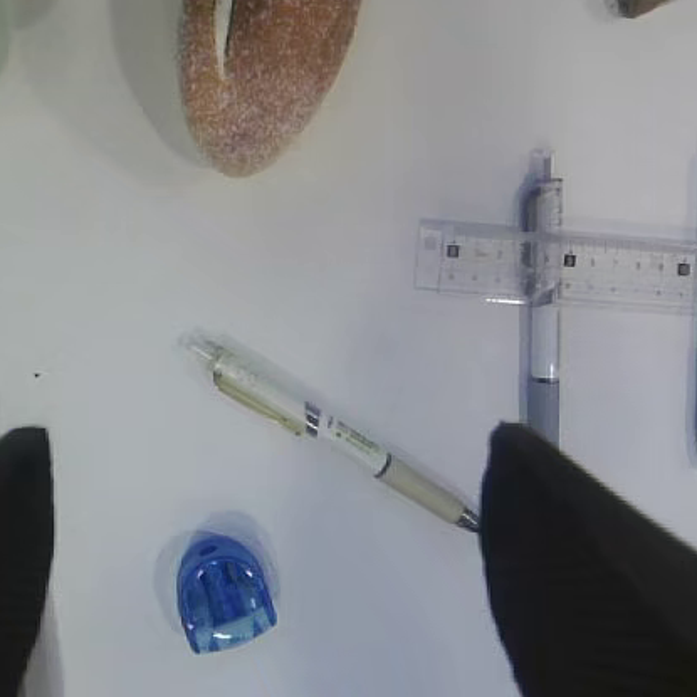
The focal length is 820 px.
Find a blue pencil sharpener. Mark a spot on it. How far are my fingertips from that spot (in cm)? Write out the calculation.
Where the fingertips would meet: at (267, 484), depth ≈ 12.0 cm
Blue pencil sharpener: at (222, 588), depth ≈ 32.4 cm
Forward = object depth − fingertip depth = 32.4 − 12.0 = 20.4 cm
Right of the fingertips ≈ -1.4 cm
Down from the fingertips ≈ 9.4 cm
Straight-line distance = √(forward² + right² + down²) = √(20.4² + (-1.4)² + 9.4²) = 22.5 cm
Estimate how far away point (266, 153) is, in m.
0.297
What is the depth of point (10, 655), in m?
0.101
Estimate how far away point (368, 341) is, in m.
0.342
